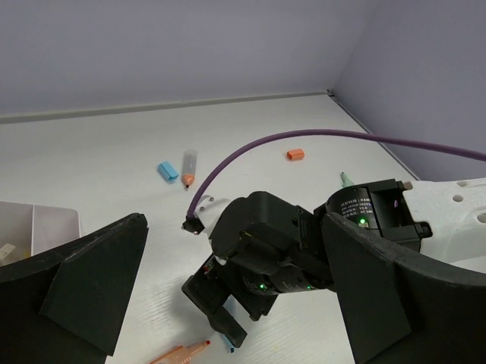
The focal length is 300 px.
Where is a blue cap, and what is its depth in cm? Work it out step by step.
Position in the image: (165, 170)
Opposite edges: (161, 163), (174, 180)
Size in the image = sqrt((174 - 161)^2 + (180 - 163)^2) = 21 px
True size: about 4.3 cm
Depth = focal length * true size / size in the image = 300 * 4.3 / 21 = 61.4 cm
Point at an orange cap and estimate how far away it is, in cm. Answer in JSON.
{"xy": [296, 155], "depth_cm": 69.7}
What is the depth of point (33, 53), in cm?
52.9
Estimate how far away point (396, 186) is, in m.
0.25
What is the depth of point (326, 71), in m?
0.95
